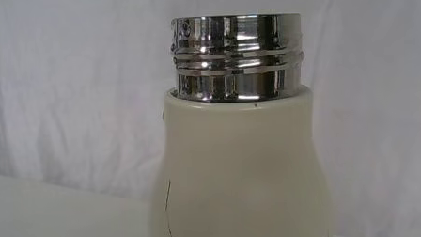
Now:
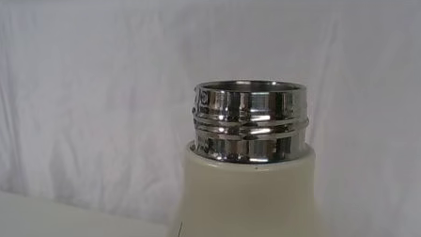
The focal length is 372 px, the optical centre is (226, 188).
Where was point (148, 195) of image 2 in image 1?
[139, 173]
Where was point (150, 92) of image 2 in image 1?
[139, 65]
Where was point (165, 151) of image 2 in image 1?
[156, 127]
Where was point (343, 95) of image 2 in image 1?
[340, 63]
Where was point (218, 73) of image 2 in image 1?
hidden
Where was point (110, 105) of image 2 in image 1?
[97, 80]
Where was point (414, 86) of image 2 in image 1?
[415, 53]
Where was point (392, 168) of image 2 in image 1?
[391, 140]
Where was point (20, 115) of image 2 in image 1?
[3, 92]
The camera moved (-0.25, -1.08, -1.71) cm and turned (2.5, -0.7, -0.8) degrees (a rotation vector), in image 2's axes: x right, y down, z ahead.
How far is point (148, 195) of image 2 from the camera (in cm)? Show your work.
Match in image 1: (139, 173)
Lens distortion: small
Without the rotation = (139, 173) rotated by (-2.5, 0.7, 0.8) degrees = (144, 188)
Parallax in y = 188 - 195 = -7 px, too small to triangulate
Estimated depth ≈ 59.2 cm
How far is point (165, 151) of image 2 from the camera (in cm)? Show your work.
Match in image 1: (156, 127)
Lens distortion: small
Without the rotation = (156, 127) rotated by (-2.5, 0.7, 0.8) degrees = (162, 143)
Parallax in y = 143 - 151 = -8 px, too small to triangulate
Estimated depth ≈ 55.2 cm
